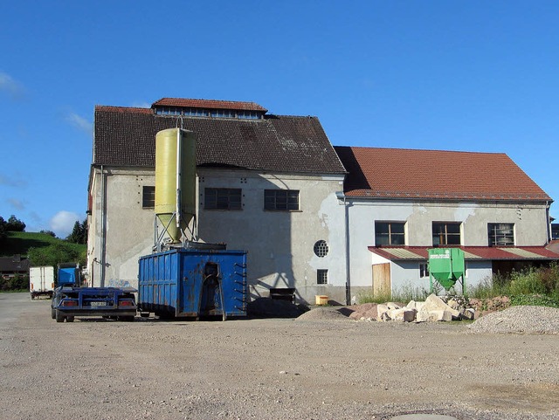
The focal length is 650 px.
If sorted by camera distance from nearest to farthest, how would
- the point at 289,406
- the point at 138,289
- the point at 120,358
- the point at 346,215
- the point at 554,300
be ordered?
the point at 289,406, the point at 120,358, the point at 554,300, the point at 138,289, the point at 346,215

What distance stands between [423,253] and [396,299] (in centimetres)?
551

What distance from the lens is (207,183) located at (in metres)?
35.0

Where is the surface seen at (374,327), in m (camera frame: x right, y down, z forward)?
(2.96, 3.66, 20.28)

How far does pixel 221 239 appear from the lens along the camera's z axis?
34.8 metres

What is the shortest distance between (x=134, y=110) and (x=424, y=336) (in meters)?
26.6

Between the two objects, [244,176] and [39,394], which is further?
[244,176]

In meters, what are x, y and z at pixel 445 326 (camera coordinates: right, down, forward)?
(5.27, 3.68, 20.56)

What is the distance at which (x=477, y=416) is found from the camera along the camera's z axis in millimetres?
7156

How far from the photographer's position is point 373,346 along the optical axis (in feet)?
47.3

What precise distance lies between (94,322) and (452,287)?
16313 millimetres

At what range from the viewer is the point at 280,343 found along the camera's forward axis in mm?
15000

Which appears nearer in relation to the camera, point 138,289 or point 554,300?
point 554,300

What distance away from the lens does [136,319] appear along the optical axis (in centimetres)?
2488

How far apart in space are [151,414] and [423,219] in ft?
106

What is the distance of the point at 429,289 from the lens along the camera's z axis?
34.1 m

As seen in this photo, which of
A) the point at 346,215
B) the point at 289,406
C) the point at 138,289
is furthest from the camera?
the point at 346,215

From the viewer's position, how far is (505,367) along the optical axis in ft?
36.2

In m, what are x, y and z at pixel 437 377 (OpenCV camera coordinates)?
(2.39, 2.54, 9.83)

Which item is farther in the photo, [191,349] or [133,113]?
[133,113]

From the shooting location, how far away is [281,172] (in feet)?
118

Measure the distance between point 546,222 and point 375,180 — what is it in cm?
1112

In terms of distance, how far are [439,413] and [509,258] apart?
3026cm
